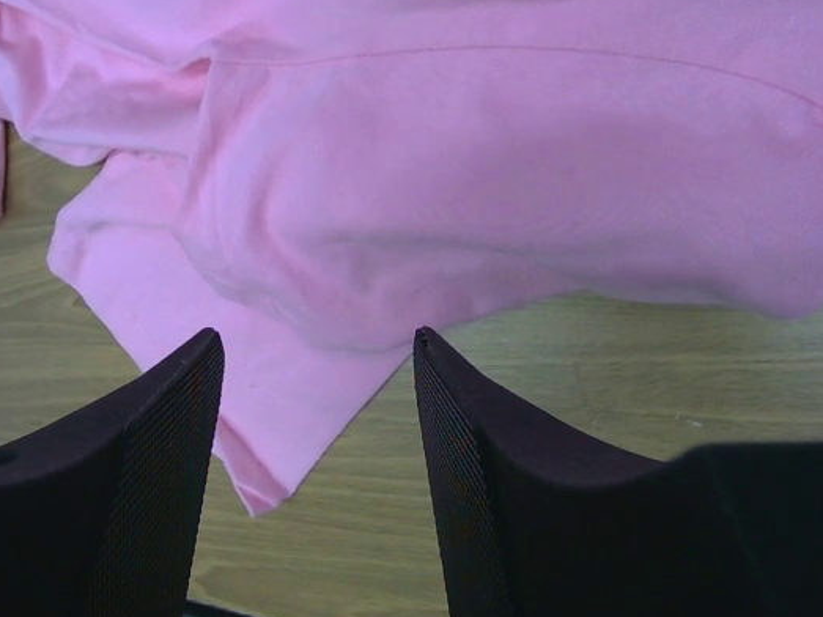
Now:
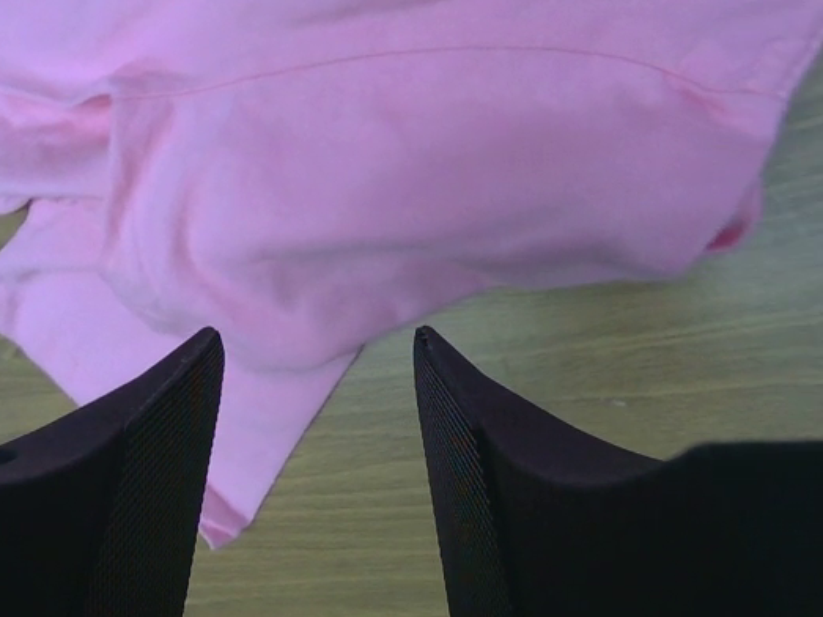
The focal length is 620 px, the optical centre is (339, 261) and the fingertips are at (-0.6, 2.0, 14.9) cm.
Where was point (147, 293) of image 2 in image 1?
[218, 259]
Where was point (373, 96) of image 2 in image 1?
[482, 90]
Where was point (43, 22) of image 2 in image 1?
out of view
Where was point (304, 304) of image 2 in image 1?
[379, 288]
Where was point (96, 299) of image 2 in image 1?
[163, 258]
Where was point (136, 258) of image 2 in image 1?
[211, 223]
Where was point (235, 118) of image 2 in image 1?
[332, 95]
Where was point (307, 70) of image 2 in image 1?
[415, 53]
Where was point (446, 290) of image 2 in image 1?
[527, 288]
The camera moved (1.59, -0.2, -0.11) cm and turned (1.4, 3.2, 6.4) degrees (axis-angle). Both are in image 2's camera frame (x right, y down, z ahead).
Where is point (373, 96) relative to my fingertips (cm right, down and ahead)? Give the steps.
Same point in image 1: (482, 90)
Lens distortion: small
Without the rotation = (482, 90) rotated by (-1.4, -3.2, -6.4) degrees = (427, 95)
Disparity in x = 427 - 373 = 54 px
Pixels from centre = 427 - 339 = 88 px
Depth = (focal length · move right - pixels from centre · move ahead) / disparity = (620 · 1.59 - 88 · (-0.11)) / 54 = (985.8 - (-9.68)) / 54 = 995.48 / 54 = 18.4 cm
Right of the camera = (x - centre x) · depth / focal length = (373 - 339) · 18.4 / 620 = 1.0 cm
Down from the camera = (y - centre y) · depth / focal length = (96 - 261) · 18.4 / 620 = -4.9 cm
From the fingertips = (right, down, depth) - fingertips = (1.0, -4.9, 18.4) - (-0.6, 2.0, 14.9) = (1.6, -6.9, 3.5) cm
Is that point where the fingertips would close? no
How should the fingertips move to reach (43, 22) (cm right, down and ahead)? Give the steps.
Same point in image 1: out of view, so can't triangulate
Depth ≈ 24.2 cm
Right of the camera ≈ -11.7 cm
Down from the camera ≈ -9.4 cm
From the fingertips = (right, down, depth) - fingertips = (-11.7, -9.4, 24.2) - (-0.6, 2.0, 14.9) = (-11.1, -11.4, 9.3) cm
Is that point where the fingertips would close? no
